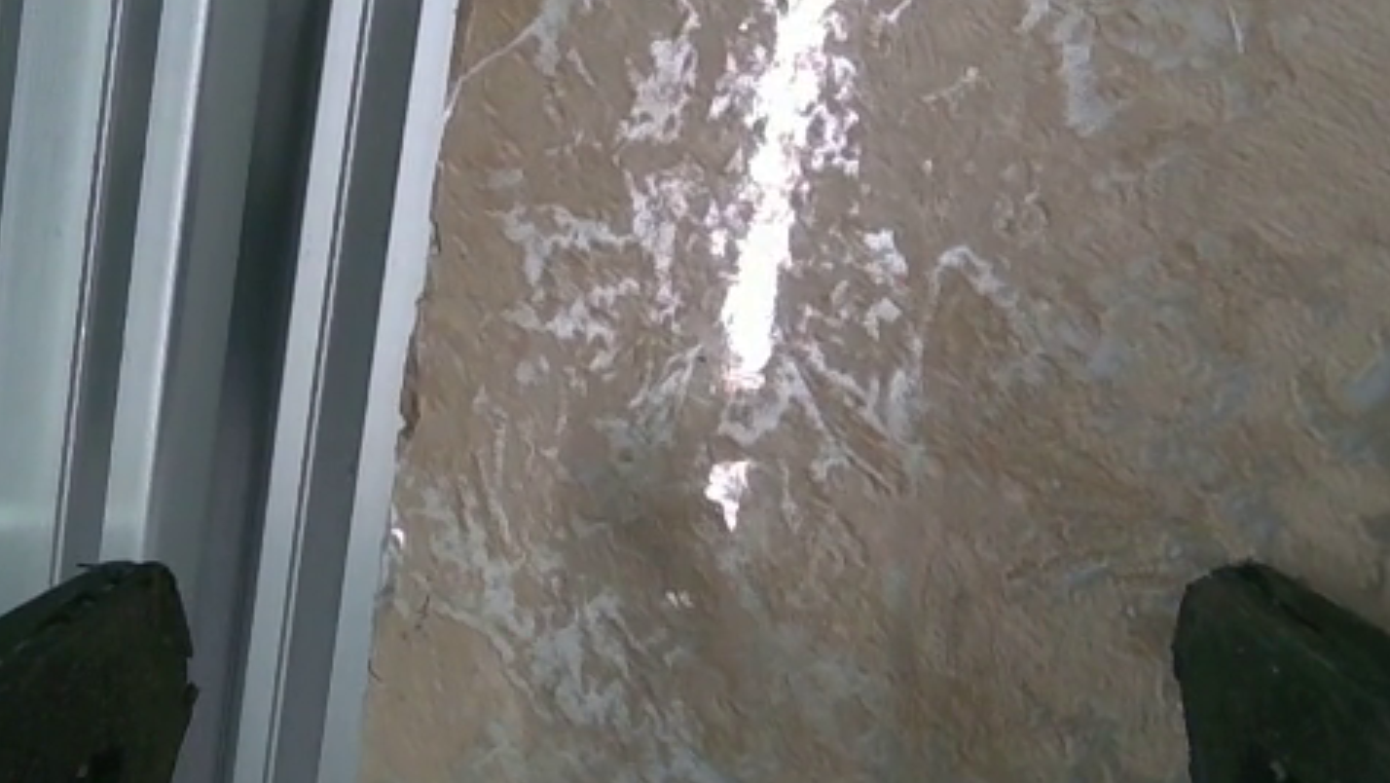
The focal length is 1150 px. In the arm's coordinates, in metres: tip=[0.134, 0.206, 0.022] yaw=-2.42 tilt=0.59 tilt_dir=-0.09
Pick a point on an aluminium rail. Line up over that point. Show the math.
Aluminium rail: pixel (176, 124)
Spot straight below the gripper: (769, 558)
Error right in the image ≈ -0.084 m
Error up in the image ≈ 0.046 m
Image right, in the arm's axes = (cos(yaw), sin(yaw)) = (cos(-2.42), sin(-2.42)) = (-0.751, -0.661)
Image up, in the arm's axes = (-sin(yaw), cos(yaw)) = (0.661, -0.751)
Move = error right * image right + error up * image up = -0.084 * (-0.751, -0.661) + 0.046 * (0.661, -0.751) = (0.093, 0.021) m
Goal = tip + move = (0.134, 0.206) + (0.093, 0.021) = (0.227, 0.227) m
Distance to move = sqrt(0.093^2 + 0.021^2) = 0.095 m
Lined up before the move (within 0.02 m)? 0.095 >= 0.02, so no
